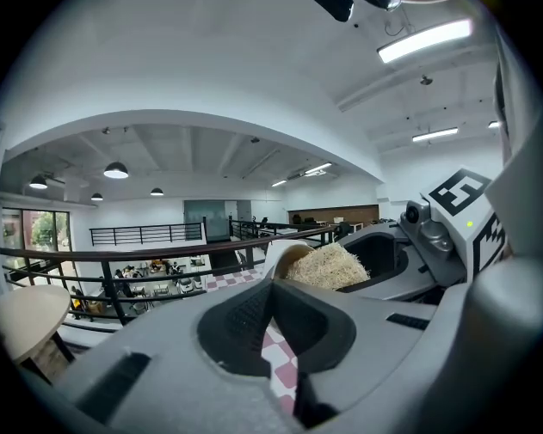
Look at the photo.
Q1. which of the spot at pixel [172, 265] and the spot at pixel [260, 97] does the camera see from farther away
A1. spot at pixel [172, 265]

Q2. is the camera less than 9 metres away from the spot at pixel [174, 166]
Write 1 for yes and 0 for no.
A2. 1

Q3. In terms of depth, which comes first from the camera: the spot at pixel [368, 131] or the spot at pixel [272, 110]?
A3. spot at pixel [272, 110]

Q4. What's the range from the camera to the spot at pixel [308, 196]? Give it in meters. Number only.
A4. 6.36

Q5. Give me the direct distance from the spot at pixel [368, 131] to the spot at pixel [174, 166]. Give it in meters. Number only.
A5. 7.27

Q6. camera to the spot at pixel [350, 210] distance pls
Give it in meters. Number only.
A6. 4.90

